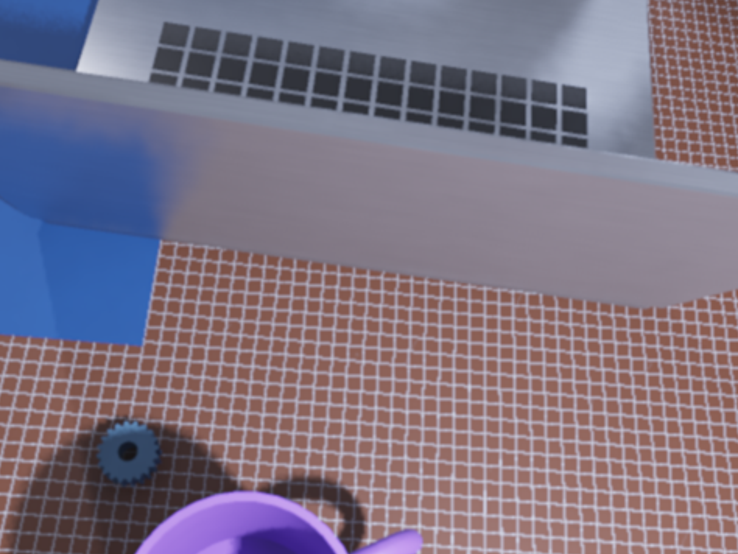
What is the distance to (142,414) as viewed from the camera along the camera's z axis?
42.6cm

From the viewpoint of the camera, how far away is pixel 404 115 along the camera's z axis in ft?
1.648

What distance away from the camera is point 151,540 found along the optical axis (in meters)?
0.298

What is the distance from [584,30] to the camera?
54.6 centimetres

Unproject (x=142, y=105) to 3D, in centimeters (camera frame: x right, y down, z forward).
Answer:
(-6.6, -5.0, 24.6)

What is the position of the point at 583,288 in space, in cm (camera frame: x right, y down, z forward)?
(11.3, 0.6, 44.7)

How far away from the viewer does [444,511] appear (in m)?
0.425

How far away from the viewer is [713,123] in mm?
544

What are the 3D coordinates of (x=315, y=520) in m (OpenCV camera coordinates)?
(-0.019, 0.088, 0.307)

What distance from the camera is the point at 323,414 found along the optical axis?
0.437m

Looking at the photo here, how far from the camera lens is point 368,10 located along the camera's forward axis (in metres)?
0.531

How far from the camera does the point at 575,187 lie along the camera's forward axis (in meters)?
0.271
